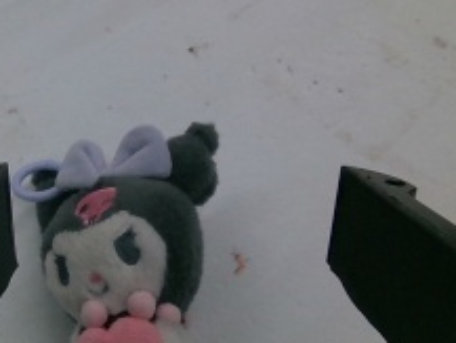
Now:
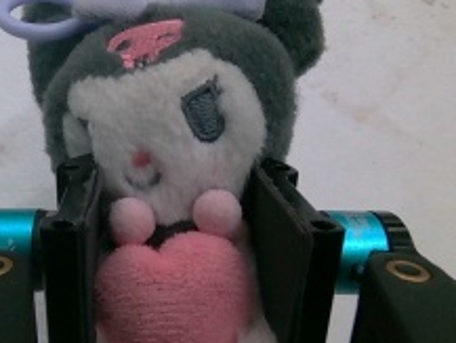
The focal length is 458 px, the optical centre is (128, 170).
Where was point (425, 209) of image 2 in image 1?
hidden
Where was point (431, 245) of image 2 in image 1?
hidden
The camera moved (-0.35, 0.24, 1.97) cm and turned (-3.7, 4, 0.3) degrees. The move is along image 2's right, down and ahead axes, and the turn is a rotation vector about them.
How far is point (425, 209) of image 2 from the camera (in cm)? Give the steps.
In image 1: hidden, so can't triangulate
Depth by eye ~ 19.4 cm
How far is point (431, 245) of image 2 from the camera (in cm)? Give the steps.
In image 1: hidden, so can't triangulate
Depth by eye ~ 18.7 cm
